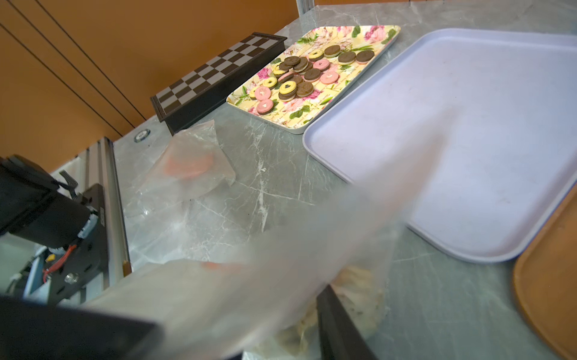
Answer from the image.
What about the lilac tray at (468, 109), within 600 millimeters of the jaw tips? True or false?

True

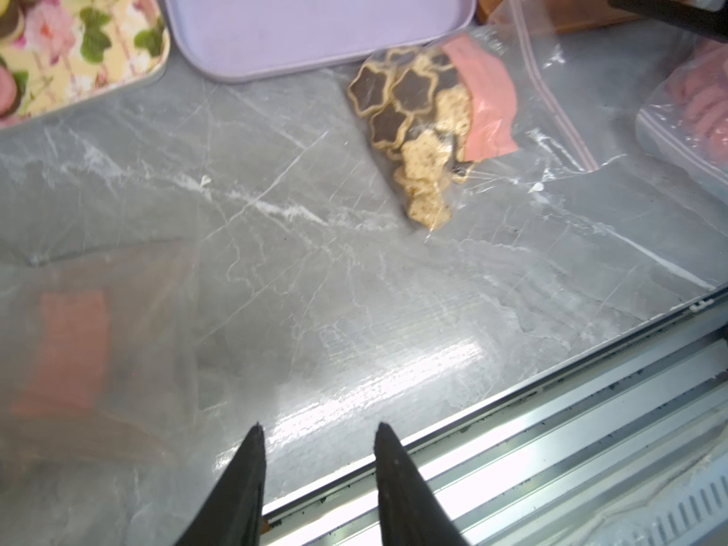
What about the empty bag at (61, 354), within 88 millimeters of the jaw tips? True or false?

False

